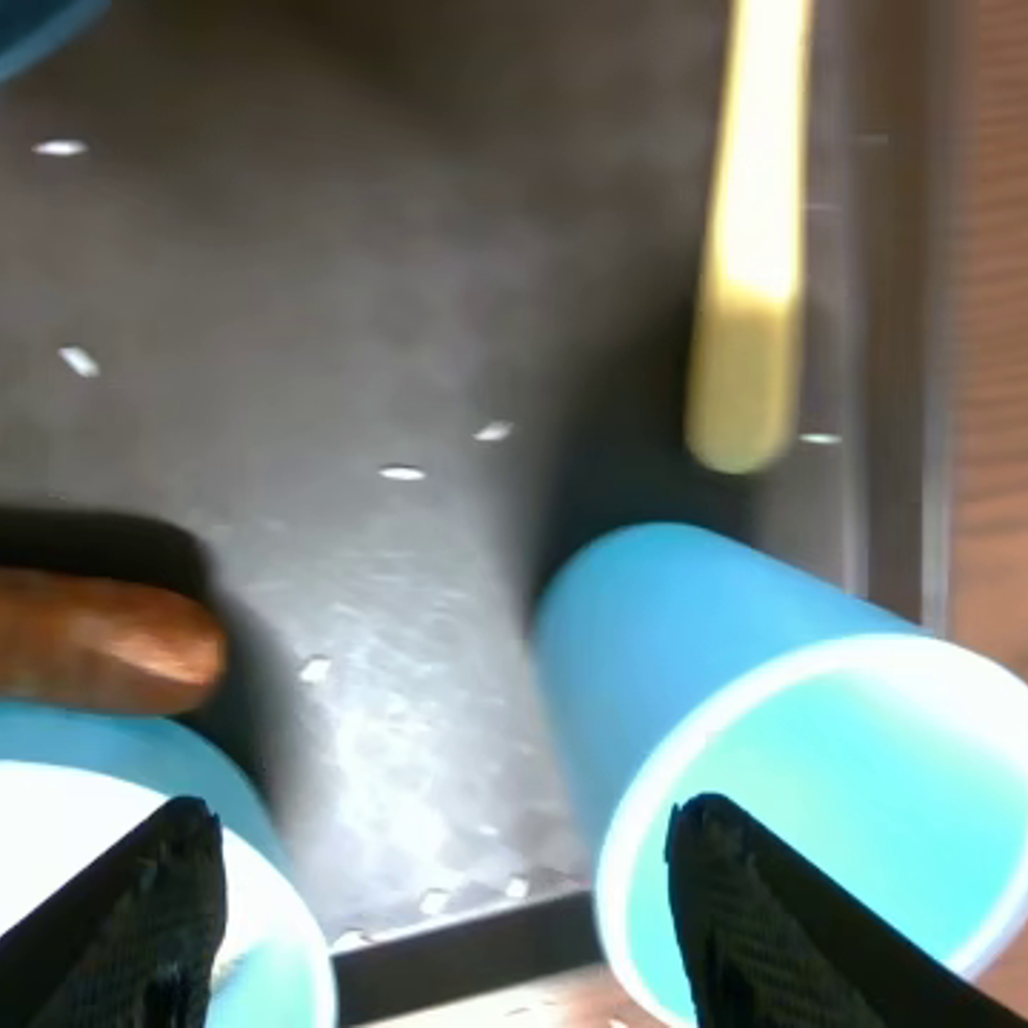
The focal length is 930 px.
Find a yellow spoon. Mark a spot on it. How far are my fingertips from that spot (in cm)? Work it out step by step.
Where the fingertips would meet: pixel (428, 843), depth ≈ 9.5 cm
Yellow spoon: pixel (752, 289), depth ≈ 19.5 cm
Forward = object depth − fingertip depth = 19.5 − 9.5 = 10.0 cm
Right of the fingertips ≈ 6.7 cm
Down from the fingertips ≈ -8.1 cm
Total distance = √(forward² + right² + down²) = √(10.0² + 6.7² + (-8.1)²) = 14.5 cm
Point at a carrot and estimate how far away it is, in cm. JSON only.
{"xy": [98, 643], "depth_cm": 17.6}
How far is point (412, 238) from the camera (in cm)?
18.5
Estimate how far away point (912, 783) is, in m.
0.168
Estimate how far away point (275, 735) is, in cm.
21.5
